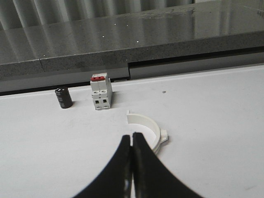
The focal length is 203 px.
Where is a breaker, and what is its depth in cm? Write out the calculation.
Location: (101, 91)
Edges: (100, 74), (103, 109)
Apparent size = sqrt((103 - 100)^2 + (109 - 74)^2) = 35 px
True size ≈ 8.2 cm
Depth = focal length * true size / apparent size = 203 * 8.2 / 35 = 47.6 cm
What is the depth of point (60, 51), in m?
0.583
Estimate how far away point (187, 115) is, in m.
0.409
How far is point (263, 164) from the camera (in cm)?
29.0
